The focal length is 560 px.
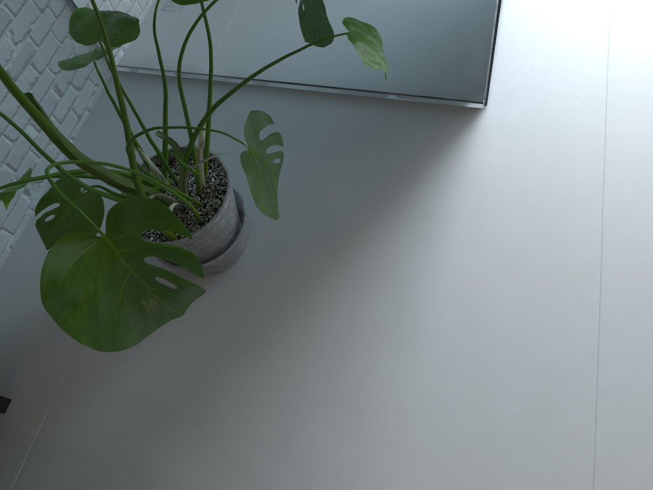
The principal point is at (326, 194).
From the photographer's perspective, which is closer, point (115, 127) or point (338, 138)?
point (338, 138)

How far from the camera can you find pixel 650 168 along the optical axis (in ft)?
5.32

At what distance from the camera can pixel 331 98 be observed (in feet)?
6.37

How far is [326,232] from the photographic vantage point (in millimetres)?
1681

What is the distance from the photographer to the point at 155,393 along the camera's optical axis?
1514 millimetres

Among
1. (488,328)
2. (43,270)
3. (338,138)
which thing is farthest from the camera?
(338,138)

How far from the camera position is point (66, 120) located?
1981mm

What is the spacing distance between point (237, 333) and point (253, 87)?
90 centimetres

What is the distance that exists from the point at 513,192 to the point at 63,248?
4.12 ft

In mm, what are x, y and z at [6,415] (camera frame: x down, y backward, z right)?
(605, -1548, -881)

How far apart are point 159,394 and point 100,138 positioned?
38.0 inches

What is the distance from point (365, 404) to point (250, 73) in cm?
117

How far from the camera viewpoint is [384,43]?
1.69 m

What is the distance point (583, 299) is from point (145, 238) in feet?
3.78

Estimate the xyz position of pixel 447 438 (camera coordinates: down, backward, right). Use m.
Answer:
(0.58, -1.35, 0.29)

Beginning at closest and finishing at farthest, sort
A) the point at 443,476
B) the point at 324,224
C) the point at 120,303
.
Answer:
the point at 120,303, the point at 443,476, the point at 324,224

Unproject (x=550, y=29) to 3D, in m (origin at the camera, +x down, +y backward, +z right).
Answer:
(-0.57, -1.95, 0.77)

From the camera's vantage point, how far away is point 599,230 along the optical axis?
5.09 feet

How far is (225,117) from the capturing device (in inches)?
77.6

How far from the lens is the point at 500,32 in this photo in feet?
6.48

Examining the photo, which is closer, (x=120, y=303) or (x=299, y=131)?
(x=120, y=303)

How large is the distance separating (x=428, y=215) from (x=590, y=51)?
0.81m

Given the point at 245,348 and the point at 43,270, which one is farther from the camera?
the point at 245,348
